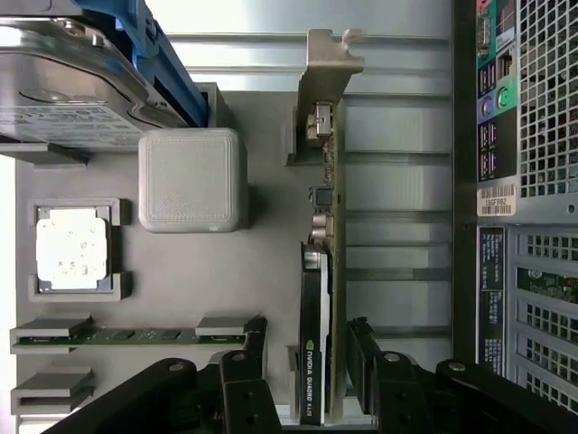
[request] I'd like the distance from the camera to the graphics card at (x=316, y=297).
[reply] 16.1 centimetres
[request] I'd like the distance from the camera to the blue carrier at (x=153, y=54).
[reply] 11.5 centimetres
[request] I'd like the distance from the camera to the processor chip at (x=72, y=248).
[reply] 21.8 centimetres
[request] I'd like the distance from the camera to the hard drive at (x=72, y=81).
[reply] 11.4 centimetres
[request] I'd like the distance from the camera to the grey square block at (x=192, y=180).
[reply] 9.5 centimetres
